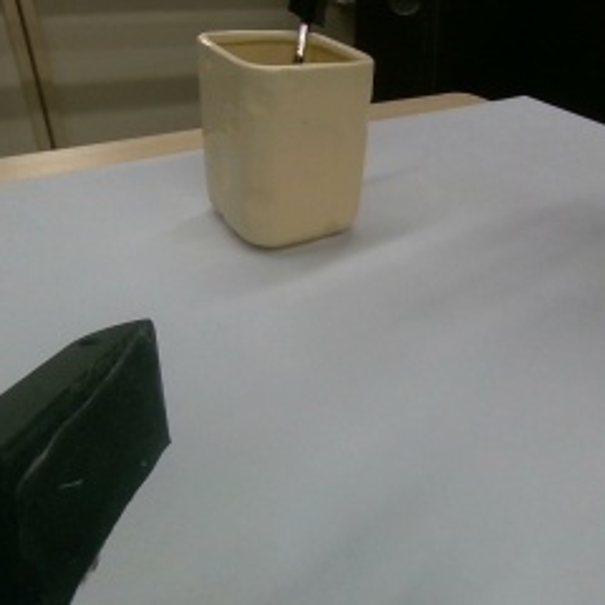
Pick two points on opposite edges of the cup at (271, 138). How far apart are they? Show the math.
Real size ≈ 9.4 cm
Endpoints: (205, 138), (364, 138)
Size in pixels = 364 - 205 = 159 px
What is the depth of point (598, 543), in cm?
19.8
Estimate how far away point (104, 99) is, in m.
1.423
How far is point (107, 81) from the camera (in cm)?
140.4
